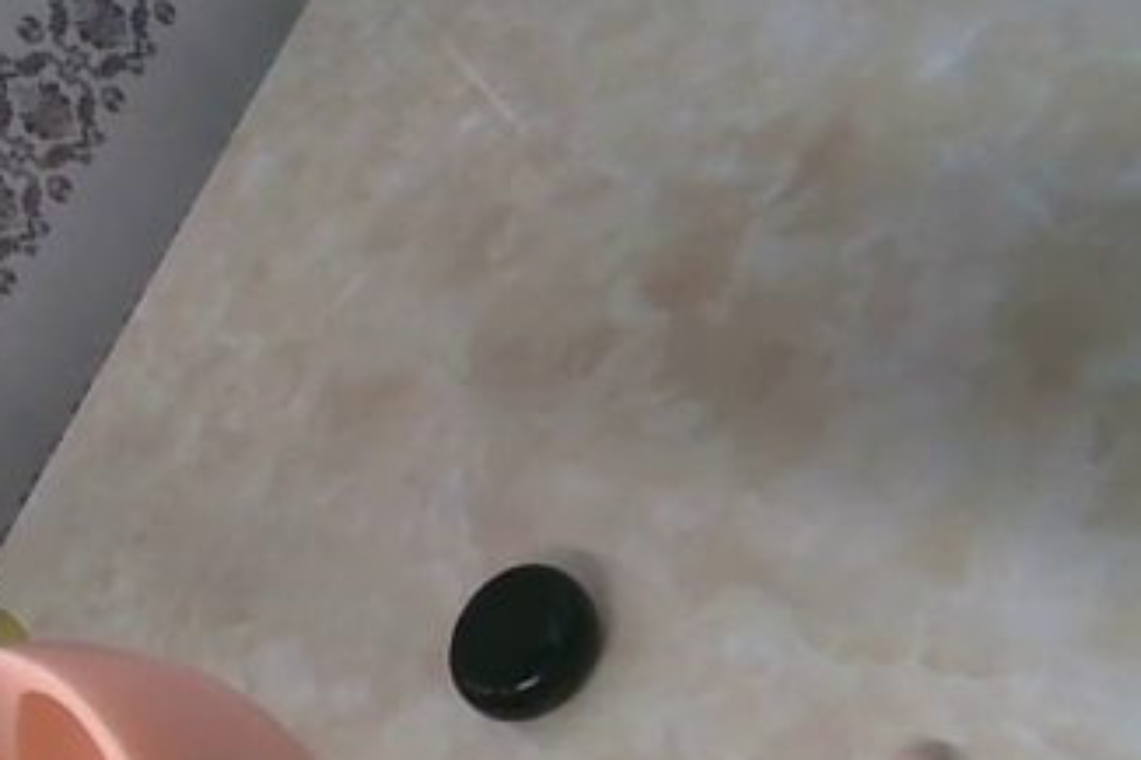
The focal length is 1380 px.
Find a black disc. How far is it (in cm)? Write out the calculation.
Position in the image: (523, 639)
Endpoints: (452, 679), (596, 607)
Size in the image = sqrt((596 - 452)^2 + (679 - 607)^2) = 161 px
Real size: about 4.8 cm
Depth = focal length * real size / size in the image = 1380 * 4.8 / 161 = 41.1 cm
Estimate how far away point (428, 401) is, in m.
0.519
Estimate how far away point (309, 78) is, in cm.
70.7
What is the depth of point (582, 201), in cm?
51.3
